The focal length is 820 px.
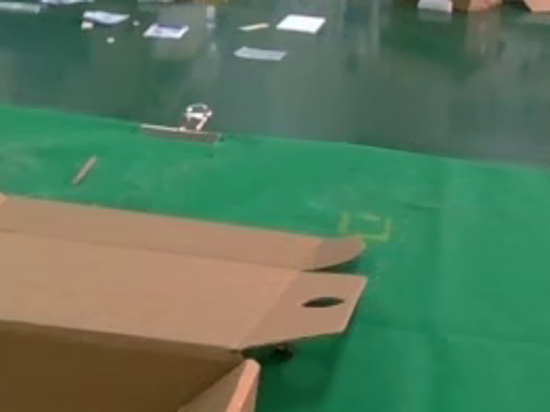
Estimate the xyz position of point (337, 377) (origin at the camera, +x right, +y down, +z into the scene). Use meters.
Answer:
(0.036, 0.097, 0.469)

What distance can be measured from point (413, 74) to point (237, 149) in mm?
2473

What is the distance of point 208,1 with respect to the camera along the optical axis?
387.4cm

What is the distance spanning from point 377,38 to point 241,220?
117.42 inches

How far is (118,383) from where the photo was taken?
419 mm

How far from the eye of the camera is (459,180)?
27.55 inches

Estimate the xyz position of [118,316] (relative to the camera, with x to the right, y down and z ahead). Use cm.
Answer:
(-7.9, 5.7, 44.3)

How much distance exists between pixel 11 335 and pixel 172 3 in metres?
3.540

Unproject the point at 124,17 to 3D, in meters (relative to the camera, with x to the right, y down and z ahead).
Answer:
(-0.618, -0.791, 3.566)

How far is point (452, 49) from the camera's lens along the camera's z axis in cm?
342.4

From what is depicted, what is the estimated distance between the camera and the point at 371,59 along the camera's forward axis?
127.49 inches

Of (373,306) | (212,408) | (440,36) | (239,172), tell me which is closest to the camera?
(212,408)

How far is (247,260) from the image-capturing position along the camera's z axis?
0.579 m

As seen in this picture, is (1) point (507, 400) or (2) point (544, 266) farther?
(2) point (544, 266)

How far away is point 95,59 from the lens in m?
3.100

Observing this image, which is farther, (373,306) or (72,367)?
(373,306)

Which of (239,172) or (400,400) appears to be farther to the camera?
(239,172)

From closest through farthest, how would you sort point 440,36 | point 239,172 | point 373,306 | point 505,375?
1. point 505,375
2. point 373,306
3. point 239,172
4. point 440,36

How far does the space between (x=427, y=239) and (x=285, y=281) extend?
13.3 cm

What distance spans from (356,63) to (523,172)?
8.372 feet

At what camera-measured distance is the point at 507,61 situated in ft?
10.883

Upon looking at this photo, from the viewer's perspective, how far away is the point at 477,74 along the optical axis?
3149mm

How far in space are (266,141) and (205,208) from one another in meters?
0.134
